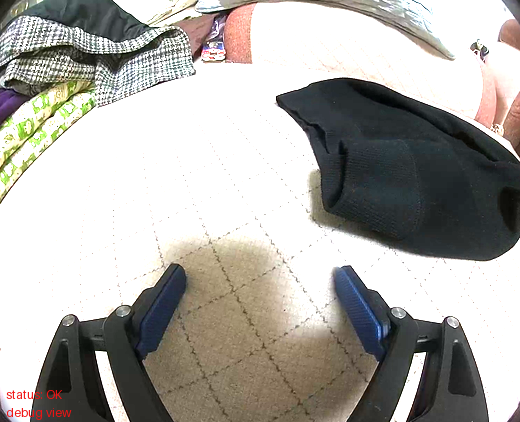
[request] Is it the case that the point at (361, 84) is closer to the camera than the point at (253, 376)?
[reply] no
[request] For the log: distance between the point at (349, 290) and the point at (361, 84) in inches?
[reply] Between the point at (349, 290) and the point at (361, 84), the distance is 10.6 inches.
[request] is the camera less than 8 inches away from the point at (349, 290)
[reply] yes
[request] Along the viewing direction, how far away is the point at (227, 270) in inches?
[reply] In camera coordinates, the point at (227, 270) has a depth of 4.5 inches.
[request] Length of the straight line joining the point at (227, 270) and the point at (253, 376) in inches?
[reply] The real-world distance between the point at (227, 270) and the point at (253, 376) is approximately 2.3 inches.
